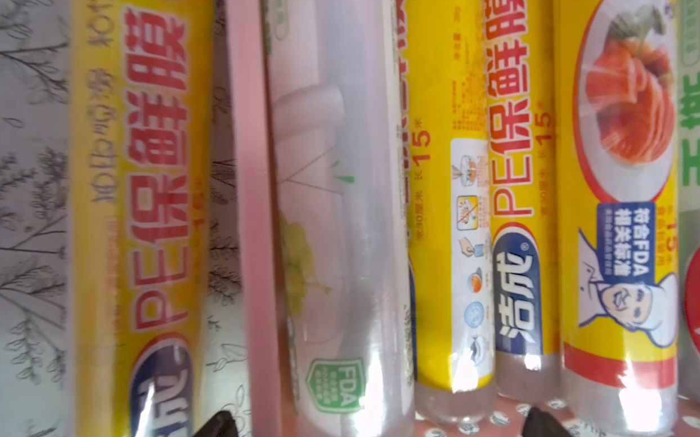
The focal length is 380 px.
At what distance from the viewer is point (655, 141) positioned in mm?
117

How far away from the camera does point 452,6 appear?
13.3 centimetres

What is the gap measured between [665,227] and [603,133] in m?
0.04

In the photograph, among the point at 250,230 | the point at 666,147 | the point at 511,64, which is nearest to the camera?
the point at 250,230

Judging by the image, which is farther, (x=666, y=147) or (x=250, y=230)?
(x=666, y=147)

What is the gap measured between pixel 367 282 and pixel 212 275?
6.9 centimetres

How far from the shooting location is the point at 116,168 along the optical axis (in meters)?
0.12

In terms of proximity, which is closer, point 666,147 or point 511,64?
point 666,147

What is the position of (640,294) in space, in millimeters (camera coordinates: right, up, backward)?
(102, -25, -123)

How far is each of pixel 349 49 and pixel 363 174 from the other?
3.8 centimetres

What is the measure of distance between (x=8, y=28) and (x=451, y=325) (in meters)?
0.19

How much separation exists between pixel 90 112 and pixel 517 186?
149 mm

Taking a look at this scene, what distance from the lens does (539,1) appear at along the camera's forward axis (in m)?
0.14

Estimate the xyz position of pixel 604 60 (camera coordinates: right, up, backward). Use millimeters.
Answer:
(88, 51, -120)

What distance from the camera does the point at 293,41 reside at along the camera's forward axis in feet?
0.39

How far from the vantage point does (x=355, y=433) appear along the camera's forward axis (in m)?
0.13

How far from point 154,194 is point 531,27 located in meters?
0.15

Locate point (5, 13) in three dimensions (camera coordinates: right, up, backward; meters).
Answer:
(-0.118, 0.067, -0.142)

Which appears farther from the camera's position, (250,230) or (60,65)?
(60,65)

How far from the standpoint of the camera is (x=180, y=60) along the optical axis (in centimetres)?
12.4

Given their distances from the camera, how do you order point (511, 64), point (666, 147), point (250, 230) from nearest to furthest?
point (250, 230) < point (666, 147) < point (511, 64)

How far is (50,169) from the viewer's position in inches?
5.84

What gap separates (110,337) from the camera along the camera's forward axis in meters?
0.12
